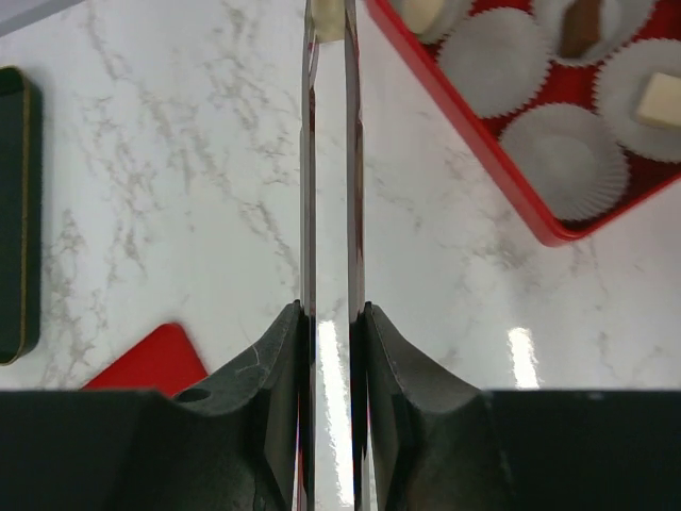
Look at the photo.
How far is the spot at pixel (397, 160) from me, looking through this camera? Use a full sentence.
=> The range from the camera to the spot at pixel (397, 160) is 32.4 centimeters.
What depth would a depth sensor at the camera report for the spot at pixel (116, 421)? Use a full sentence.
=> From the lens, the spot at pixel (116, 421) is about 3.3 centimeters away.
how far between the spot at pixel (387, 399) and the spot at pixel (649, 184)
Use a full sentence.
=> The segment joining the spot at pixel (387, 399) and the spot at pixel (649, 184) has a length of 25.2 centimeters.
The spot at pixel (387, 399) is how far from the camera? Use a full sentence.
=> The distance from the camera to the spot at pixel (387, 399) is 7.7 centimeters.
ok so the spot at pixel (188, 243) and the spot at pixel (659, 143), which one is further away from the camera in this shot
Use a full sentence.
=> In terms of distance to the camera, between the spot at pixel (188, 243) and the spot at pixel (659, 143) the larger belongs to the spot at pixel (188, 243).
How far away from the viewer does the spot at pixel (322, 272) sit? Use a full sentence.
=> From the viewpoint of this photo, the spot at pixel (322, 272) is 33.9 centimeters away.
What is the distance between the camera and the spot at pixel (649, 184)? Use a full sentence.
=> From where the picture was taken, the spot at pixel (649, 184) is about 24.4 centimeters away.
